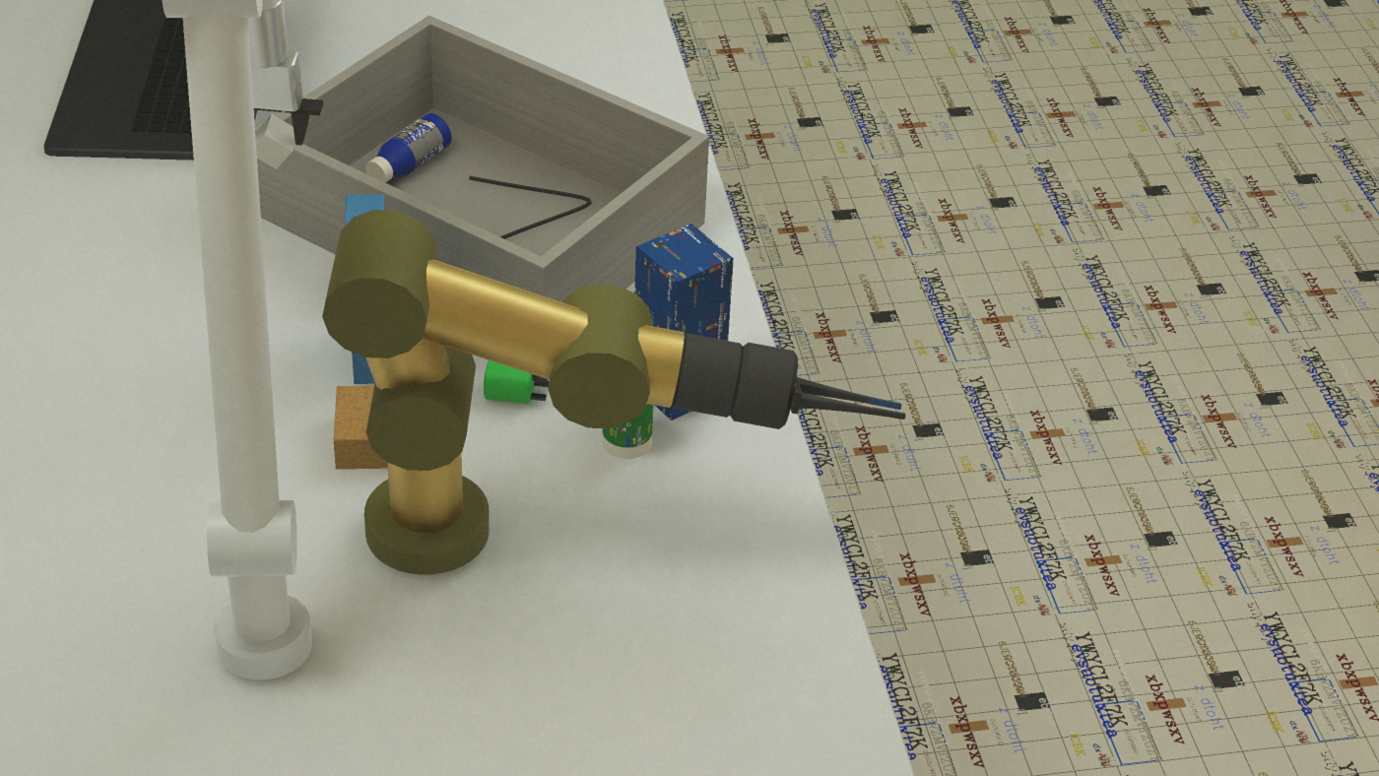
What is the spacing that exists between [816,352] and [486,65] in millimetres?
1104

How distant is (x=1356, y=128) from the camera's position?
4267 mm

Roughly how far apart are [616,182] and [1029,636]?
0.966 metres

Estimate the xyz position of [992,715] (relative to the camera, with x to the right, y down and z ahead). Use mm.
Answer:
(402, 435, 3173)

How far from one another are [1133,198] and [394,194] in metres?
1.886

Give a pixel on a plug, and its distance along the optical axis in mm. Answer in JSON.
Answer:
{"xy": [511, 384], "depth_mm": 2441}

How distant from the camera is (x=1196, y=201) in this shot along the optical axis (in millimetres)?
4078

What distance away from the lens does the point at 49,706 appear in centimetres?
212.8

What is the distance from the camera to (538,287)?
2.464 meters

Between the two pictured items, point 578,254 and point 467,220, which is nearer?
point 578,254

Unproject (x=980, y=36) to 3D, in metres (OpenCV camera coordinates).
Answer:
(0.542, -0.654, 4.449)

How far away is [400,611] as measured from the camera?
2234 millimetres

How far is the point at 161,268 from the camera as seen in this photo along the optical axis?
2611 mm

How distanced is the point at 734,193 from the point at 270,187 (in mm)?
1501

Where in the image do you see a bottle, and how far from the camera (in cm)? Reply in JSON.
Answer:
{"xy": [410, 149], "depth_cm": 272.8}

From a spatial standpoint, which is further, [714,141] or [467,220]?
[714,141]

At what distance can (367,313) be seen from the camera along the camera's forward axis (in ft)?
6.801

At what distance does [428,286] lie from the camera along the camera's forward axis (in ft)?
6.868

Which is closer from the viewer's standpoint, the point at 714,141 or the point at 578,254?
the point at 578,254
